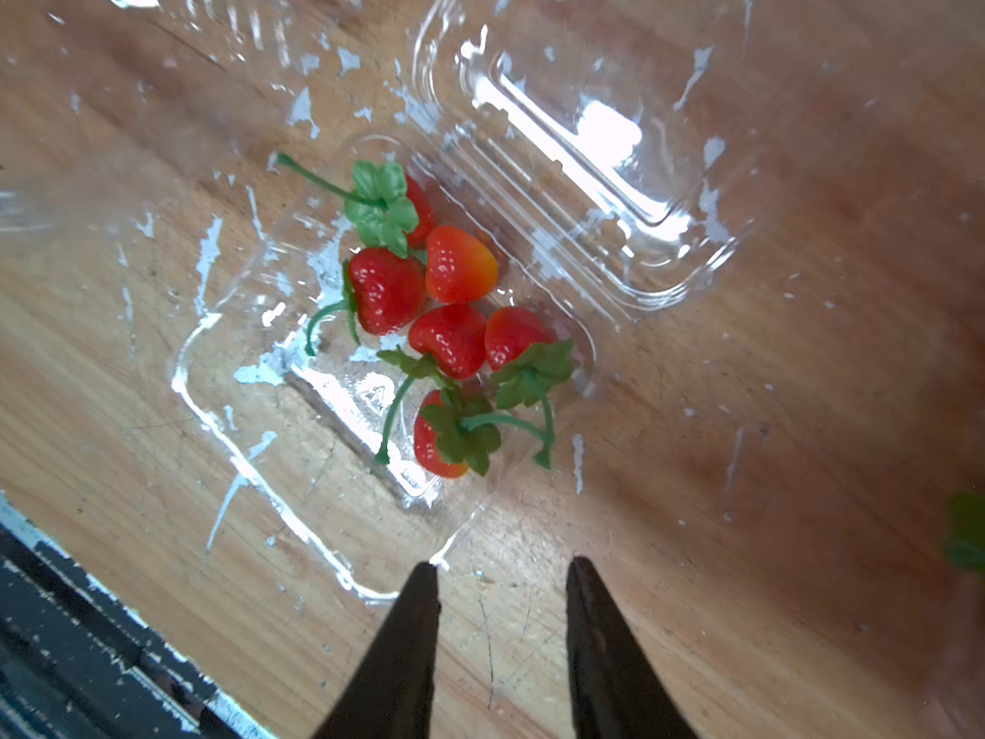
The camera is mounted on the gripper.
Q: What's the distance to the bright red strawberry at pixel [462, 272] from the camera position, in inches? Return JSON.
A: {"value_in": 5.4}
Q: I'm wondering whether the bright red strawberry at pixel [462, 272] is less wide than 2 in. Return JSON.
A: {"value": true}
